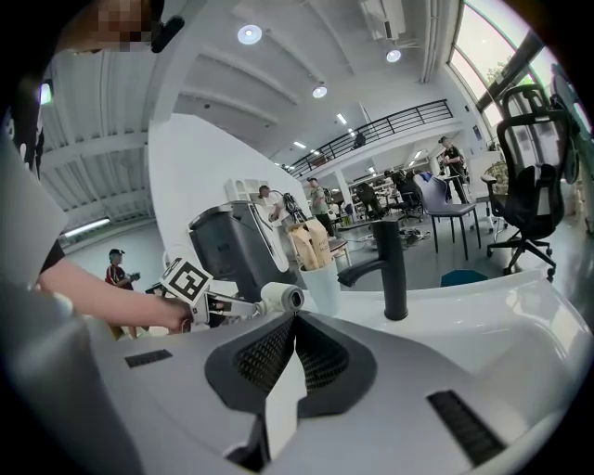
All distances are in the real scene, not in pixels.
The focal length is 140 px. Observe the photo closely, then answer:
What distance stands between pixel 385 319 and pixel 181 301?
37.2 centimetres

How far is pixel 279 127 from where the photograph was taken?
537.4 cm

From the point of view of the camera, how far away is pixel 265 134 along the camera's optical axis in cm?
556.4

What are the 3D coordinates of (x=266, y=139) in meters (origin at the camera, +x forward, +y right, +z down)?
(5.796, -1.493, -4.877)

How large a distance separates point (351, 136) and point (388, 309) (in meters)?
7.246

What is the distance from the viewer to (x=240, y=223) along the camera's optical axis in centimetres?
108.8

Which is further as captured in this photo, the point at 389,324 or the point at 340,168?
the point at 340,168

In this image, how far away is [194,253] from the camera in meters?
1.132

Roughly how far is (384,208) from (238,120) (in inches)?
246.56

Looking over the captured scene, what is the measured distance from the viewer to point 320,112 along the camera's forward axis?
16.086 feet

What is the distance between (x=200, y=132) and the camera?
1.987 metres

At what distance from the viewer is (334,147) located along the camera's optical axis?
5.499 meters

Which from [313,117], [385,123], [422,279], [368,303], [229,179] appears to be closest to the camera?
[368,303]

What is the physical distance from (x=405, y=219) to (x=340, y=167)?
3.656m

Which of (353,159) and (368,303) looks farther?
(353,159)

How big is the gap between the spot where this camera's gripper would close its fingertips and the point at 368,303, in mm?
238

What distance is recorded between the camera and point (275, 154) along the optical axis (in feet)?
21.843

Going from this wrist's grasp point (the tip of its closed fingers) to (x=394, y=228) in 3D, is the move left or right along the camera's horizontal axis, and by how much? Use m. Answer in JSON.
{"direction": "right", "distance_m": 0.151}

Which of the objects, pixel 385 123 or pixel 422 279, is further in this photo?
pixel 385 123

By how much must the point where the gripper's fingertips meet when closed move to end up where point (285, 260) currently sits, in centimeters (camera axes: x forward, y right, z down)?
(138.7, -12.8, 15.6)

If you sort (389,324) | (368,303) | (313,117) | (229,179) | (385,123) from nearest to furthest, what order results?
(389,324), (368,303), (229,179), (385,123), (313,117)

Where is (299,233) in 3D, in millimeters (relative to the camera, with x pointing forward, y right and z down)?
(283, 3, -15)

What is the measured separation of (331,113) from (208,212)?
7.179 metres

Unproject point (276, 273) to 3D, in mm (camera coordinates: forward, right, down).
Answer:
(1297, -206, 307)

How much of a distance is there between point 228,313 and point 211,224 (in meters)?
1.004

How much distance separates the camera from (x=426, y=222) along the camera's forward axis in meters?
2.056

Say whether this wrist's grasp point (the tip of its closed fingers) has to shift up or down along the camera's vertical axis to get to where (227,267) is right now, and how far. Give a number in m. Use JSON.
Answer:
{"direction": "down", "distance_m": 0.167}
